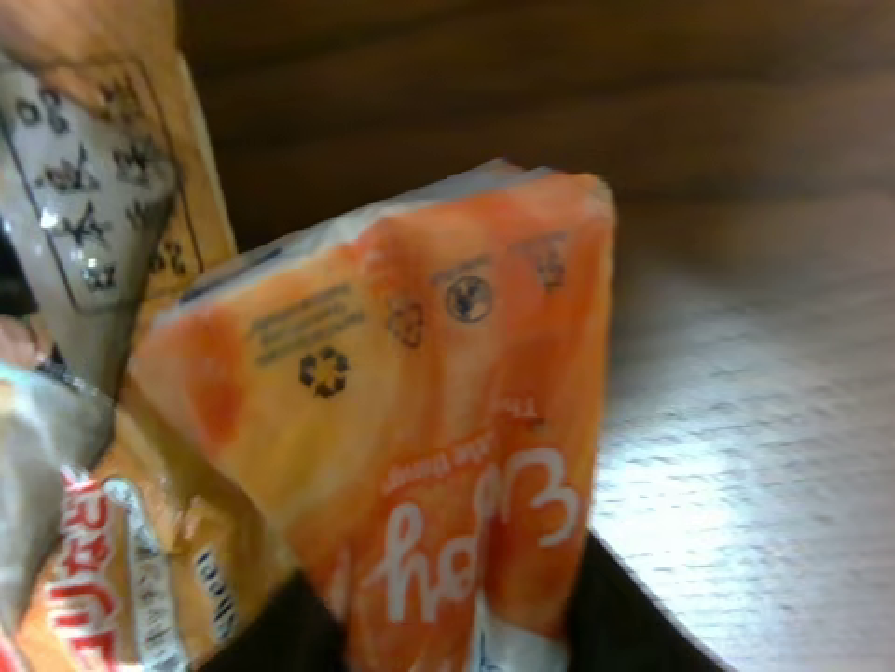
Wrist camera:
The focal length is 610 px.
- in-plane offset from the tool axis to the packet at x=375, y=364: 0.3 inches to the left, 1.6 inches up
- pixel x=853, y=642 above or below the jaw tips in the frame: below
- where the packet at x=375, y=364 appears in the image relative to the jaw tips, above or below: above
